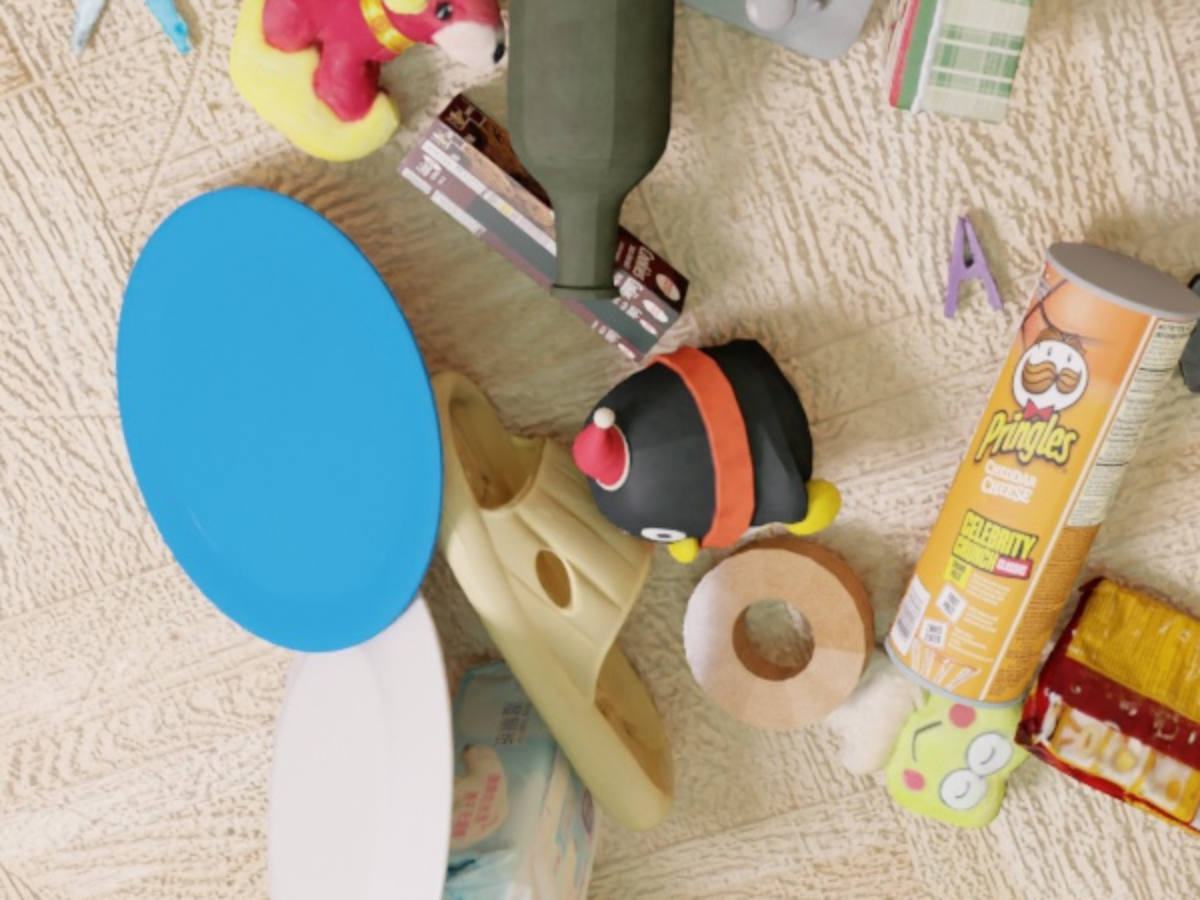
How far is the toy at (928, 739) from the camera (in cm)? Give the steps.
Opposite edges: (832, 713), (1011, 776)
Real size ≈ 9.8 cm
Apparent size = sqrt((1011 - 832)^2 + (776 - 713)^2) = 190 px
Focal length ≈ 1840 px
Depth = focal length * real size / apparent size = 1840 * 9.8 / 190 = 94.9 cm
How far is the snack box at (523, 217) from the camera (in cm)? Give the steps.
Opposite edges: (423, 124), (670, 328)
Real size ≈ 14.9 cm
Apparent size = sqrt((670 - 423)^2 + (328 - 124)^2) = 320 px
Depth = focal length * real size / apparent size = 1840 * 14.9 / 320 = 85.7 cm
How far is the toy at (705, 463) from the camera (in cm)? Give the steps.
Opposite edges: (593, 500), (806, 414)
Real size ≈ 10.8 cm
Apparent size = sqrt((806 - 593)^2 + (500 - 414)^2) = 230 px
Depth = focal length * real size / apparent size = 1840 * 10.8 / 230 = 86.4 cm
